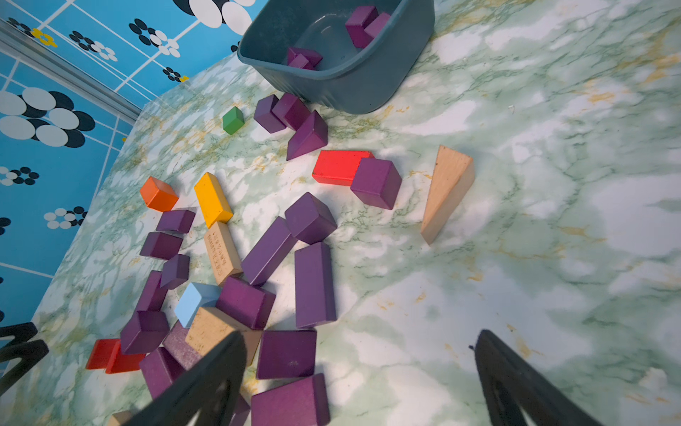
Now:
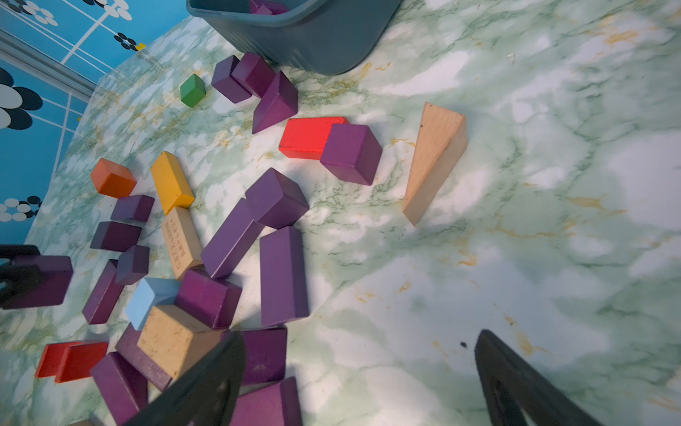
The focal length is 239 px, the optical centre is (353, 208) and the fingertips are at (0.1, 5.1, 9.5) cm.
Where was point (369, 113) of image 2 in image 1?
[390, 148]
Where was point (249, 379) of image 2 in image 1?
[284, 373]
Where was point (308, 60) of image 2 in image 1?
[338, 101]
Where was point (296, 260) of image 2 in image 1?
[326, 271]
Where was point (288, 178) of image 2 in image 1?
[319, 200]
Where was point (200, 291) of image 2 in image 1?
[239, 296]
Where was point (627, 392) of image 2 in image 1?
[607, 389]
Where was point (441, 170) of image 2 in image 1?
[452, 200]
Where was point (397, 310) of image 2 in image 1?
[414, 317]
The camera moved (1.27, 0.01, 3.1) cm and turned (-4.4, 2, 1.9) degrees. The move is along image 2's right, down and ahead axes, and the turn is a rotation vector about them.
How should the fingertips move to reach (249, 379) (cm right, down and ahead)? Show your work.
In image 1: (284, 373)
Lens distortion: small
Without the rotation = (284, 373) rotated by (4.4, -2, -1.9) degrees = (283, 351)
Shift in x = 283 - 249 = 34 px
Pixels from centre = 283 - 353 = -70 px
Depth = (focal length × move right - pixels from centre × move ahead) / shift = (239 × 1.27 - (-70) × 3.1) / 34 = (303.53 - (-217)) / 34 = 520.53 / 34 = 15.3 cm
Right of the camera ≈ -6.7 cm
Down from the camera ≈ 10.3 cm
From the fingertips = (right, down, depth) - fingertips = (-6.7, 10.3, 15.3) - (0.1, 5.1, 9.5) = (-6.8, 5.2, 5.8) cm
Would closing now pinch that exact spot? no
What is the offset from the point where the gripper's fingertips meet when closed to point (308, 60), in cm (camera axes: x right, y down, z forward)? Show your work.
In image 1: (338, 101)
Lens distortion: small, but non-square pixels can throw off triangulation
Depth by eye ≈ 20.7 cm
Right of the camera ≈ -3.9 cm
Down from the camera ≈ -12.0 cm
From the fingertips = (right, down, depth) - fingertips = (-3.9, -12.0, 20.7) - (0.1, 5.1, 9.5) = (-4.0, -17.1, 11.2) cm
Would closing now pinch that exact spot? no
